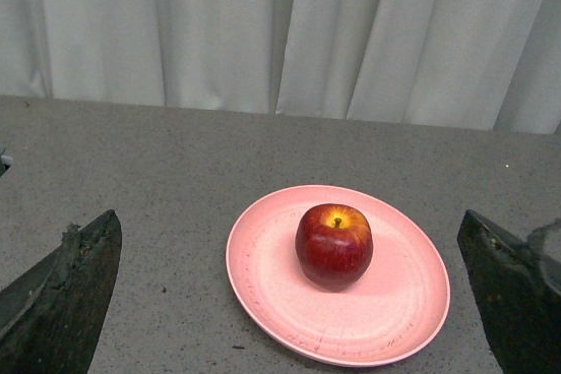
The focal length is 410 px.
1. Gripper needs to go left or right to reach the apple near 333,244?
right
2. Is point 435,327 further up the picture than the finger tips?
nope
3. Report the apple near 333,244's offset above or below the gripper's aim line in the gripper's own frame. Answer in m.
down: 0.199
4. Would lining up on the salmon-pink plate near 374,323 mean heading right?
yep
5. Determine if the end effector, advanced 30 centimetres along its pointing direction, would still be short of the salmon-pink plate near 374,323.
nope
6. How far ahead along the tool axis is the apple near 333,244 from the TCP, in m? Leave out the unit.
0.205
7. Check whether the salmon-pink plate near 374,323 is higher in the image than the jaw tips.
nope
